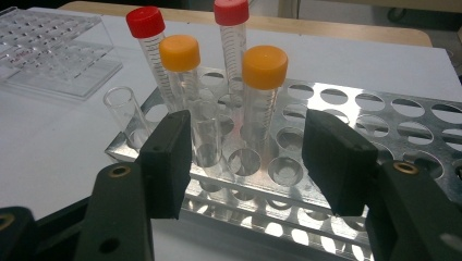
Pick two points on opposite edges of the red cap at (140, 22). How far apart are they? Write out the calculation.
Actual size ≈ 2.0 cm
Endpoints: (128, 27), (161, 16)
Size in the image = sqrt((161 - 128)^2 + (27 - 16)^2) = 35 px
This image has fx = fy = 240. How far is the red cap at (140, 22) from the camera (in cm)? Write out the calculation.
Depth = focal length * actual size / size in the image = 240 * 2.0 / 35 = 13.7 cm
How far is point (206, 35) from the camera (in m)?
0.398
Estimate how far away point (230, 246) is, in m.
0.175
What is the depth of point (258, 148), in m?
0.138
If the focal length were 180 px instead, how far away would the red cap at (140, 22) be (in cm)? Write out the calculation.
Depth = focal length * actual size / size in the image = 180 * 2.0 / 35 = 10.3 cm
